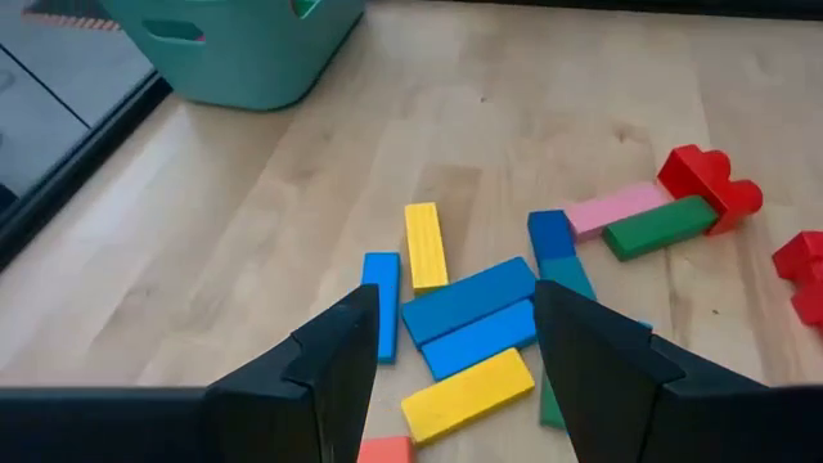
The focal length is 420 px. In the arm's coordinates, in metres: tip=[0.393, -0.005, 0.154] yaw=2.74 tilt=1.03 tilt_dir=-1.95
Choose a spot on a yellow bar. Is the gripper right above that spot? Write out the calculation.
Yellow bar: at (467, 396)
Where the gripper would land: (445, 446)
Gap right in the picture ≈ 0.013 m
Gap up in the picture ≈ 0.022 m
Picture right, in the arm's axes = (cos(yaw), sin(yaw)) = (cos(2.74), sin(2.74)) = (-0.920, 0.391)
Picture up, in the arm's axes = (-sin(yaw), cos(yaw)) = (-0.391, -0.920)
Move = gap right × picture right + gap up × picture up = 0.013 × (-0.920, 0.391) + 0.022 × (-0.391, -0.920) = (-0.021, -0.015) m
Target = tip + move = (0.393, -0.005) + (-0.021, -0.015) = (0.372, -0.020) m
Distance to move = √((-0.021)² + (-0.015)²) = 0.026 m
Lined up (within 0.02 m)? 0.026 ≥ 0.02, so no
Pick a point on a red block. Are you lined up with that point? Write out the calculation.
Red block: at (696, 172)
Where the gripper would land: (445, 446)
Gap right in the picture ≈ 0.186 m
Gap up in the picture ≈ 0.166 m
Picture right, in the arm's axes = (cos(yaw), sin(yaw)) = (cos(2.74), sin(2.74)) = (-0.920, 0.391)
Picture up, in the arm's axes = (-sin(yaw), cos(yaw)) = (-0.391, -0.920)
Move = gap right × picture right + gap up × picture up = 0.186 × (-0.920, 0.391) + 0.166 × (-0.391, -0.920) = (-0.236, -0.080) m
Target = tip + move = (0.393, -0.005) + (-0.236, -0.080) = (0.157, -0.085) m
Distance to move = √((-0.236)² + (-0.080)²) = 0.249 m
Lined up (within 0.02 m)? 0.249 ≥ 0.02, so no
